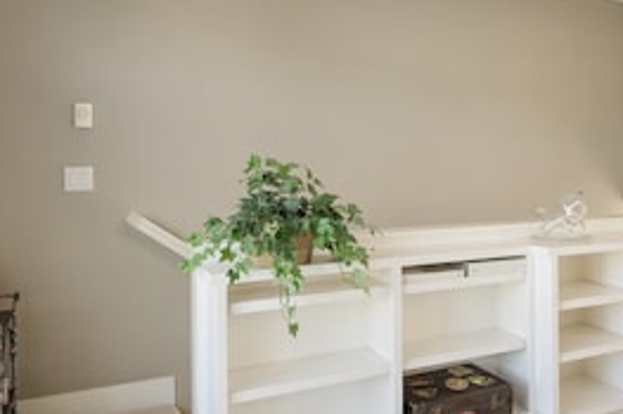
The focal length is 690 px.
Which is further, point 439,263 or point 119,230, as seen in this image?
point 119,230

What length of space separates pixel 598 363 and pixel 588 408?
38 centimetres

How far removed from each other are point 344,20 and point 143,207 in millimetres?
1412

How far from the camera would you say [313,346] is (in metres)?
2.78

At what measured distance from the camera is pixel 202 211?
3586mm

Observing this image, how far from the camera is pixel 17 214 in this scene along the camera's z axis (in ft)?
11.1

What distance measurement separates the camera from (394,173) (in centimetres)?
391

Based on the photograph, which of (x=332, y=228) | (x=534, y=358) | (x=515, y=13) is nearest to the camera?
(x=332, y=228)

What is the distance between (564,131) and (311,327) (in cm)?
247

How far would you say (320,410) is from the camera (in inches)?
109

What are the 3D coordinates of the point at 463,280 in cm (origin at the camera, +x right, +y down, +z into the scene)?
(61, 29, 268)

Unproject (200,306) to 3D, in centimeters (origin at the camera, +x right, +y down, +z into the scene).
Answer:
(-36, 34, 258)

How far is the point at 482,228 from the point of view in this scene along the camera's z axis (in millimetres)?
2945

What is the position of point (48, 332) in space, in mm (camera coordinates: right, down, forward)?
(-1110, 541, 3445)

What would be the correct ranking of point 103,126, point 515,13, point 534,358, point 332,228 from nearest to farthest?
point 332,228
point 534,358
point 103,126
point 515,13

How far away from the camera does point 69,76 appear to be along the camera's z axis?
11.1 feet

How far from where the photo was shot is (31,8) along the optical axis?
3334 mm

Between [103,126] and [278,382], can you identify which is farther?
[103,126]

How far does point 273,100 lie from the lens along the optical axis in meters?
3.66

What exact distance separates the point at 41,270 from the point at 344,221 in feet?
5.35

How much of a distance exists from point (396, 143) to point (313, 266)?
160 cm

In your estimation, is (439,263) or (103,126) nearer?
(439,263)

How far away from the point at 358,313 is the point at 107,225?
1.34 meters
